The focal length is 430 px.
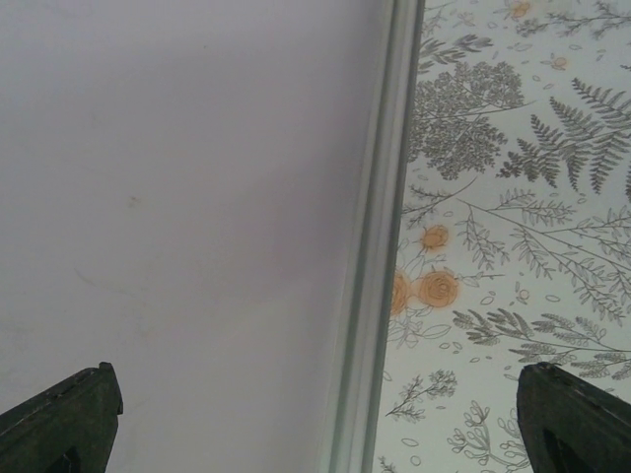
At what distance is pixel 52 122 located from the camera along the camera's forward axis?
16.5 cm

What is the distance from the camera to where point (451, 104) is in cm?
35.4

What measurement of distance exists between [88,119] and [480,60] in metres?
0.308

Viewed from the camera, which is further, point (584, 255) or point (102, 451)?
point (584, 255)

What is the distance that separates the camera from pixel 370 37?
43.0 centimetres

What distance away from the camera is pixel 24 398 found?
15.8 centimetres

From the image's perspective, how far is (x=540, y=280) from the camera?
0.921ft

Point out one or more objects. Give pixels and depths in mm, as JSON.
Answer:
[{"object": "metal rail", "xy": [375, 247], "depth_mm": 372}]

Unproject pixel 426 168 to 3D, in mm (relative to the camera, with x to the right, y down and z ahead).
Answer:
(89, -55, 346)

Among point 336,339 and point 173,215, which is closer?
point 173,215

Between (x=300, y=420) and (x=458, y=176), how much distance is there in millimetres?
224

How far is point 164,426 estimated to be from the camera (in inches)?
8.50

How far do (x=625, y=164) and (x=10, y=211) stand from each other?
0.340 meters

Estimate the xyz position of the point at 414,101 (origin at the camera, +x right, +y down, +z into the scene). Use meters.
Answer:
(0.086, -0.118, 0.373)

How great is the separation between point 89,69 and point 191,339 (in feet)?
0.463

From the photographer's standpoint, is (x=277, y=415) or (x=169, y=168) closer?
(x=169, y=168)

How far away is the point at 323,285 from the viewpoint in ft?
1.168

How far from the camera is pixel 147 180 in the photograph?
0.672 ft
